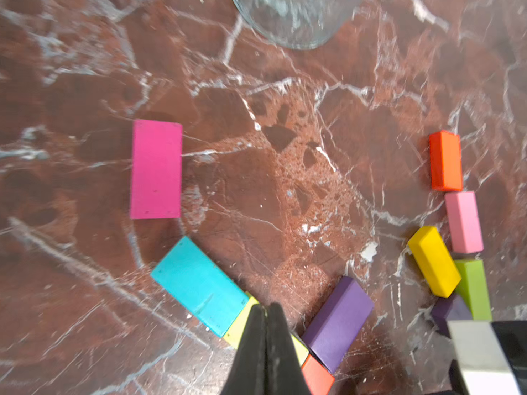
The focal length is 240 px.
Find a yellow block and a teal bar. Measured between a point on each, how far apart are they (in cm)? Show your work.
Yellow block: pixel (426, 244), depth: about 23.1 cm
Teal bar: pixel (186, 274), depth: about 15.2 cm
Offset in the image plane: about 20.5 cm
Depth offset = 23.1 - 15.2 = 7.9 cm
Total distance = sqrt(offset in the image plane^2 + depth offset^2) = sqrt(20.5^2 + 7.9^2) = 22.0 cm
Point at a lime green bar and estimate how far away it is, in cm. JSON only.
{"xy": [471, 287], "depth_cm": 24.4}
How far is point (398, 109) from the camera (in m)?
0.265
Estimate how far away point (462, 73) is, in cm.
32.0
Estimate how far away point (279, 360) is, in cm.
6.7
